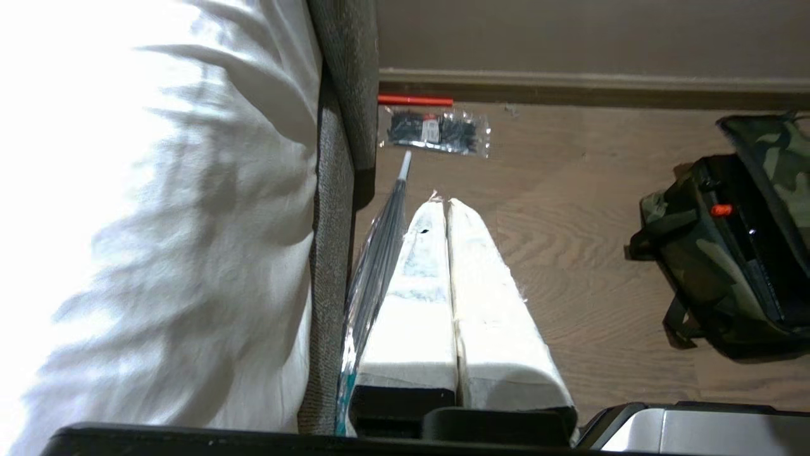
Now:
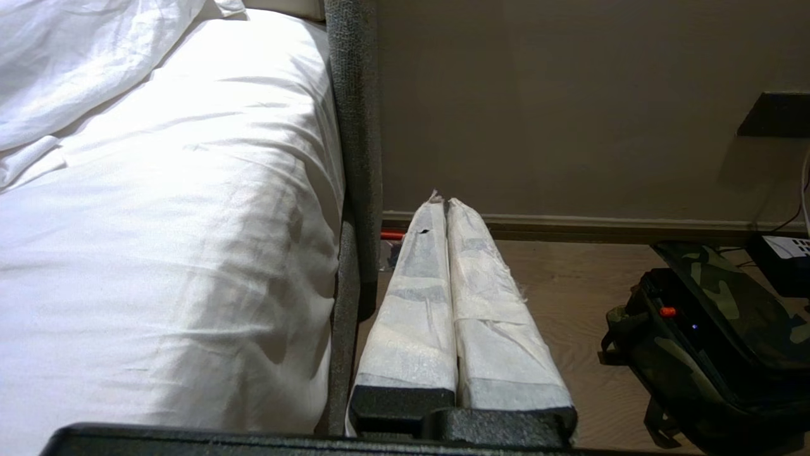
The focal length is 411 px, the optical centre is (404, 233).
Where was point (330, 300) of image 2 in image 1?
[307, 238]
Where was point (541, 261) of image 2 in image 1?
[572, 134]
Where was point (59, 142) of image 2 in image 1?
out of view
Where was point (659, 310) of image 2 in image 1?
[710, 207]
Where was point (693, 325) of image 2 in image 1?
[751, 230]
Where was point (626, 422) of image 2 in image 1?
[643, 323]
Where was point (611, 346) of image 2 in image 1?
[643, 244]
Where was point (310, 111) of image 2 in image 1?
out of view
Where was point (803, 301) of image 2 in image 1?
out of view
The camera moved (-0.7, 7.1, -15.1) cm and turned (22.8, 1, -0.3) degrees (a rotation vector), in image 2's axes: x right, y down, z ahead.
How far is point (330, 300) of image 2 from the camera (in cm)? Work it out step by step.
Match in image 1: (307, 238)
Lens distortion: small
Corrected for the turn = (307, 238) rotated by (-22.8, -1, 0.3) degrees = (290, 412)
Disparity in y = 412 - 300 = 112 px
Pixels from centre = 412 - 233 = 179 px
Depth = (focal length * move down - pixels from centre * move ahead) / disparity = (411 * 7.1 - 179 * (-15.1)) / 112 = (2918.1 - (-2702.9)) / 112 = 5621 / 112 = 50.2 cm
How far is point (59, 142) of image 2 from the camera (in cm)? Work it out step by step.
Match in image 1: out of view, so can't triangulate
Depth by eye ≈ 33.2 cm
